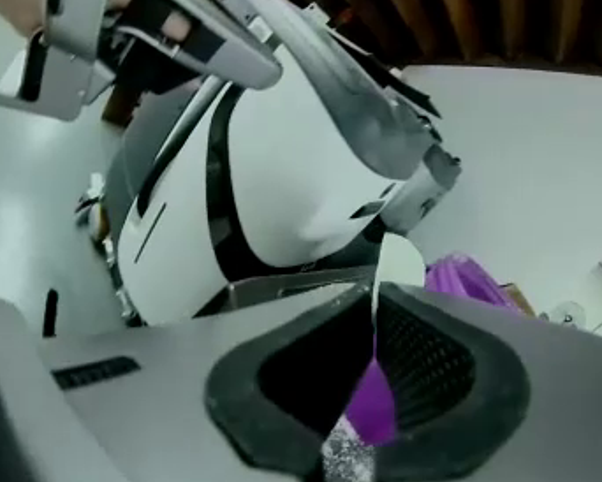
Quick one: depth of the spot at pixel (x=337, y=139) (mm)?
405 millimetres
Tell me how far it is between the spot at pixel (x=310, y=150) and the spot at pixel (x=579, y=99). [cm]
155.9 centimetres
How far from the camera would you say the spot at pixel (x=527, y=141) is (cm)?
102.7 centimetres
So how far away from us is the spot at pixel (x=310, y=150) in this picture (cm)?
42.6 centimetres
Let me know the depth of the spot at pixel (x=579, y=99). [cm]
75.2 centimetres
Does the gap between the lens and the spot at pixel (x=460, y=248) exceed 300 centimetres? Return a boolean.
false
